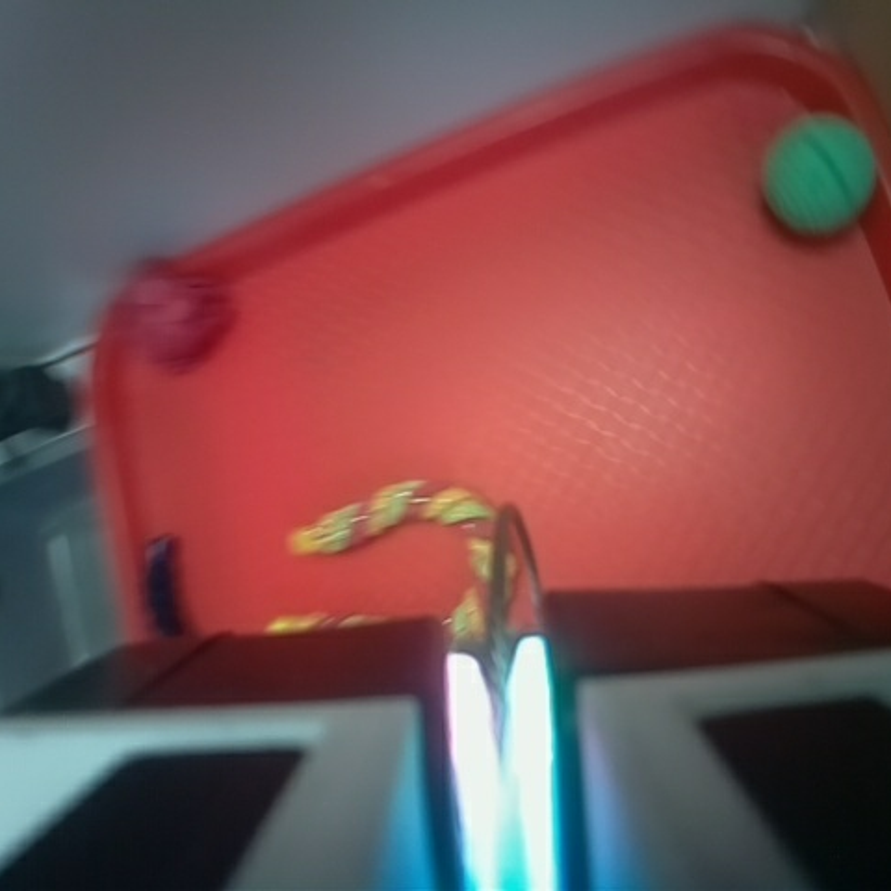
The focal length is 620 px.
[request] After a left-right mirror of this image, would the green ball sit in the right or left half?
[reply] left
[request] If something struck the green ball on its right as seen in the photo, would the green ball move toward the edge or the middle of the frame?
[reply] the middle
